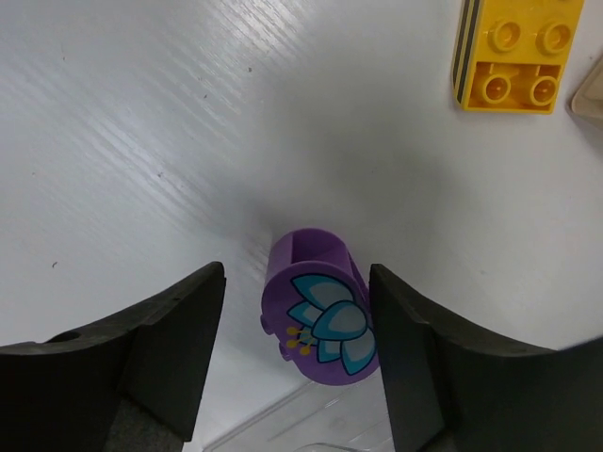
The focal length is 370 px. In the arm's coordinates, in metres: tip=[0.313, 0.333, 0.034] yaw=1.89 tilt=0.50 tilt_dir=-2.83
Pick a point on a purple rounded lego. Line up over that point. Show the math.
Purple rounded lego: at (320, 306)
Spot straight below the gripper: (295, 270)
Gap right in the picture: about 0.010 m
Gap up in the picture: about -0.010 m
Picture right, in the arm's axes = (cos(yaw), sin(yaw)) = (cos(1.89), sin(1.89)) = (-0.314, 0.949)
Picture up, in the arm's axes = (-sin(yaw), cos(yaw)) = (-0.949, -0.314)
Move = gap right * picture right + gap up * picture up = 0.010 * (-0.314, 0.949) + (-0.010) * (-0.949, -0.314) = (0.006, 0.013) m
Target = tip + move = (0.313, 0.333) + (0.006, 0.013) = (0.319, 0.346) m
Distance to move = sqrt(0.006^2 + 0.013^2) = 0.014 m
Lined up already (within 0.02 m)? 0.014 < 0.02, so yes
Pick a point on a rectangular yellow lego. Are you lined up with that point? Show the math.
Rectangular yellow lego: at (513, 52)
Spot straight below the gripper: (295, 270)
Gap right in the picture: about 0.073 m
Gap up in the picture: about 0.081 m
Picture right, in the arm's axes = (cos(yaw), sin(yaw)) = (cos(1.89), sin(1.89)) = (-0.314, 0.949)
Picture up, in the arm's axes = (-sin(yaw), cos(yaw)) = (-0.949, -0.314)
Move = gap right * picture right + gap up * picture up = 0.073 * (-0.314, 0.949) + 0.081 * (-0.949, -0.314) = (-0.100, 0.044) m
Target = tip + move = (0.313, 0.333) + (-0.100, 0.044) = (0.213, 0.377) m
Distance to move = sqrt((-0.100)^2 + 0.044^2) = 0.109 m
Lined up (within 0.02 m)? 0.109 >= 0.02, so no
